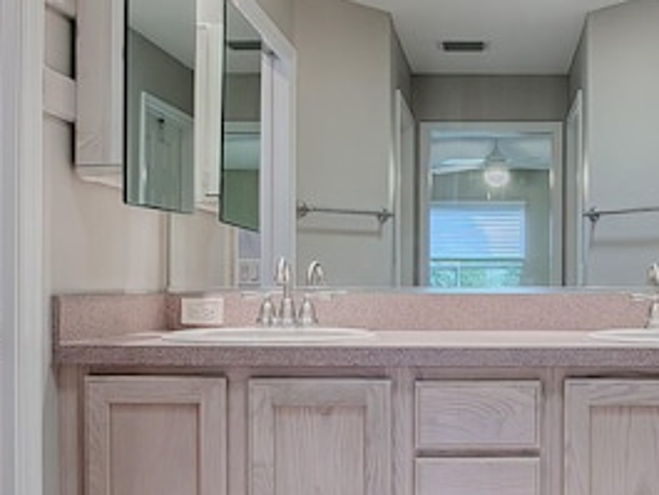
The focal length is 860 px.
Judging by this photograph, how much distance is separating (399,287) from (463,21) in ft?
2.45

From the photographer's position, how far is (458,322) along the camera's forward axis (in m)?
2.31

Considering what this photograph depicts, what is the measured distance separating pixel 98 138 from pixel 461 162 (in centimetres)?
93

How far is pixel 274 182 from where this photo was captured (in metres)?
2.46

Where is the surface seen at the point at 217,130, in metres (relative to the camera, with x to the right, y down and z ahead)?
(-0.29, -0.31, 2.46)

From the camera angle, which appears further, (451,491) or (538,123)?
(538,123)

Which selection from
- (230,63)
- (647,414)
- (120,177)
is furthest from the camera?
(230,63)

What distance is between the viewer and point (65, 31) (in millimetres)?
1929

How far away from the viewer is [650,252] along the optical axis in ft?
7.24

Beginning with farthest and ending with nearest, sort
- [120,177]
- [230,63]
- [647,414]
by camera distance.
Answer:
[230,63]
[120,177]
[647,414]

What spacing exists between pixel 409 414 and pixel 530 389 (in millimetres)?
253

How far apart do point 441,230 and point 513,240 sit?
0.20 meters

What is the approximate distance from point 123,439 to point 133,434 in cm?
2

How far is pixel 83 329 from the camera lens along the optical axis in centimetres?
191

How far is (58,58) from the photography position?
1895 millimetres

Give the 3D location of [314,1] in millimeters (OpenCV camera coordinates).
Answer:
(-27, -672, 2456)

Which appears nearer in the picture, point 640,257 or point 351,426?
point 351,426

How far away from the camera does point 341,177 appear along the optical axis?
95.0 inches

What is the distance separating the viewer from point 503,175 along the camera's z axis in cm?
231

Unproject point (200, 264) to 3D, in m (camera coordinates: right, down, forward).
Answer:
(-0.34, 0.05, 2.43)

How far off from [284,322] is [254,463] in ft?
1.99

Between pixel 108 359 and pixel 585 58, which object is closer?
pixel 108 359

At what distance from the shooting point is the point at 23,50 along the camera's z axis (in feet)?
5.73
